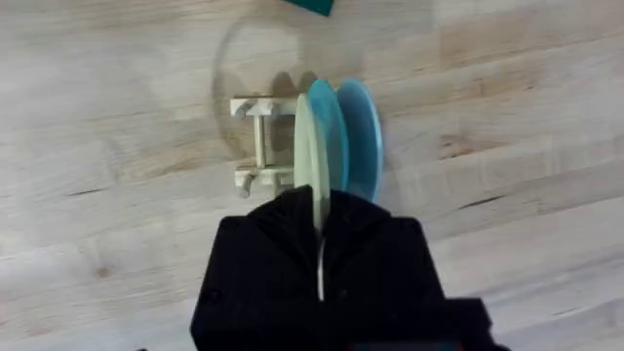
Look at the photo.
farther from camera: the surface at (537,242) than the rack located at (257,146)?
Yep.
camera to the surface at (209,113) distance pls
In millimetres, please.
339
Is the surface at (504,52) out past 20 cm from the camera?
Yep.
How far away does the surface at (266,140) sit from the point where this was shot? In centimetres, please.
35.1
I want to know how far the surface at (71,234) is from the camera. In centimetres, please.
34.9
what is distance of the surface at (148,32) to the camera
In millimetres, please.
317
